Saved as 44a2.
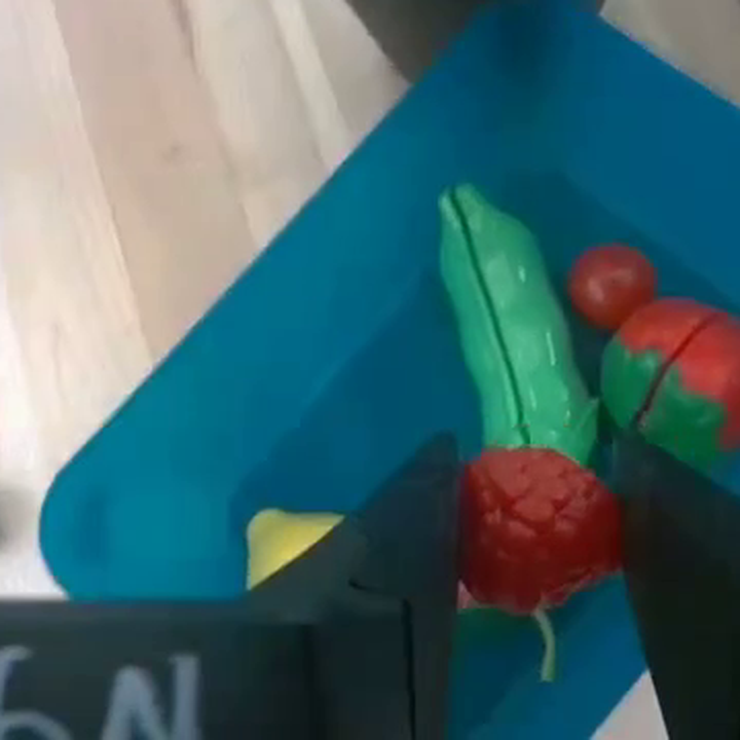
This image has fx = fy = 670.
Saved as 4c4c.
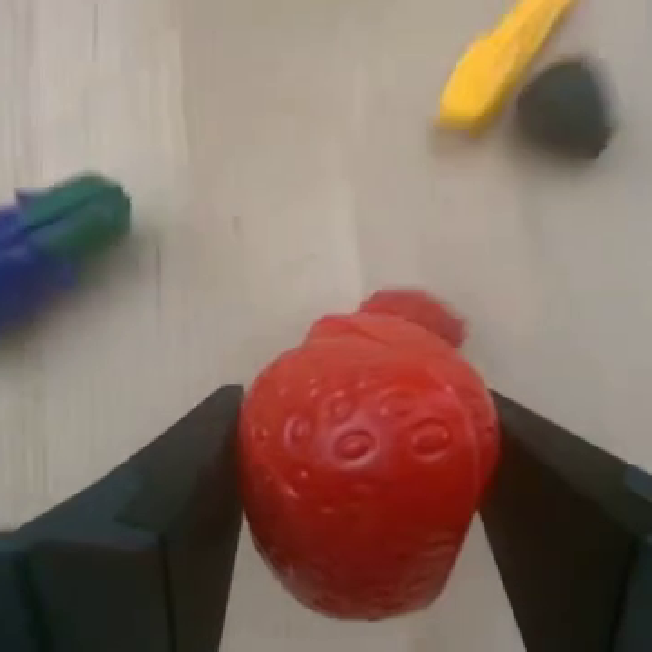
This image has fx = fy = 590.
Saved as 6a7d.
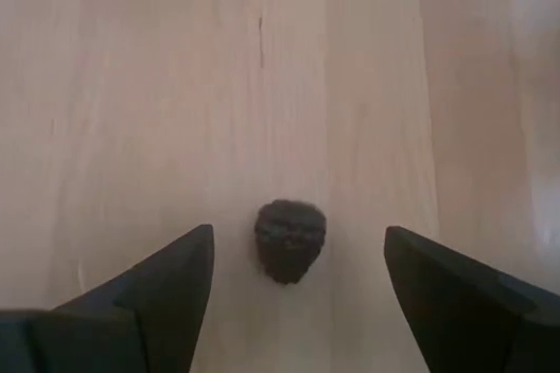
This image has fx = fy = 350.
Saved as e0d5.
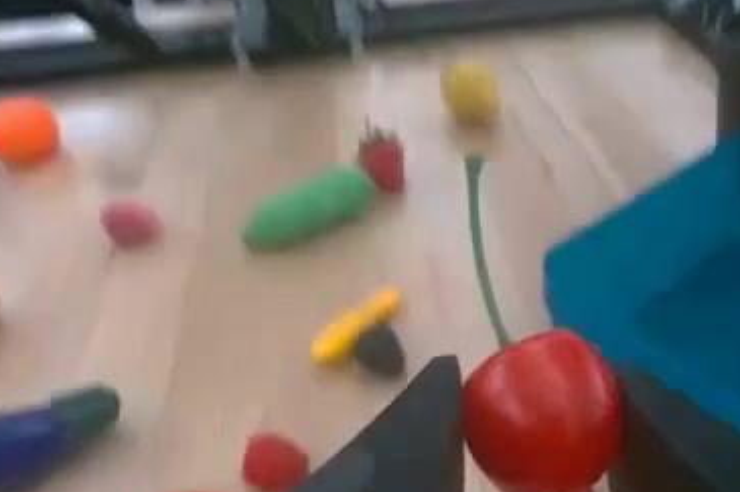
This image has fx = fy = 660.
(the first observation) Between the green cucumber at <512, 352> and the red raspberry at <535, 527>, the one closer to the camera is the red raspberry.
